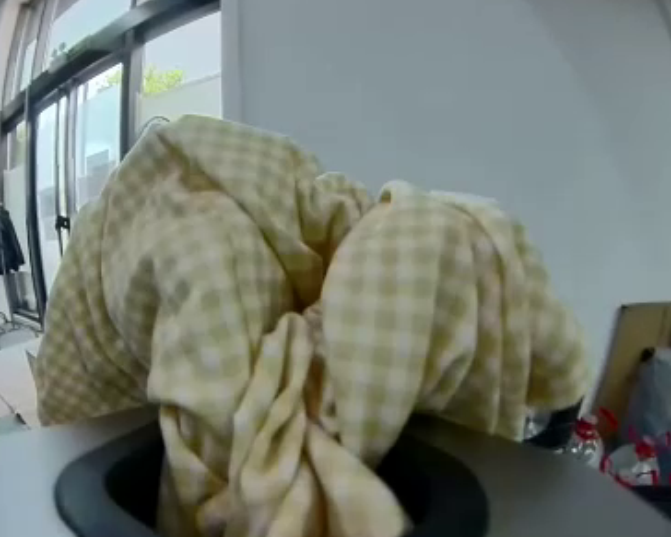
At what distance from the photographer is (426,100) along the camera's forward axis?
0.967m

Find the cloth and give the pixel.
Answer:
(297, 298)

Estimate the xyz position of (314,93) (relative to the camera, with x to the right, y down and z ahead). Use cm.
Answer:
(-6.1, -70.2, 101.0)

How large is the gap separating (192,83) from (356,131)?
1.199 meters

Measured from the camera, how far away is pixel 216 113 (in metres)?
1.393

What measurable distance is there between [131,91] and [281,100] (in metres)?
1.316

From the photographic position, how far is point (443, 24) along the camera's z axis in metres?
0.895

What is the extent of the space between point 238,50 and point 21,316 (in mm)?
3770

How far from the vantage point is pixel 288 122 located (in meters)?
1.045

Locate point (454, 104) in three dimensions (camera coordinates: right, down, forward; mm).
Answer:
(468, -603, 956)

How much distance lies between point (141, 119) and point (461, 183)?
1978 mm

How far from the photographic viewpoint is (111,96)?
1.446 meters

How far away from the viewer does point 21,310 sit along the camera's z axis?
2041 millimetres

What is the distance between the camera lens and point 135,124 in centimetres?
145.3

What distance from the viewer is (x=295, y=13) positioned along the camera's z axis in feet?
3.102
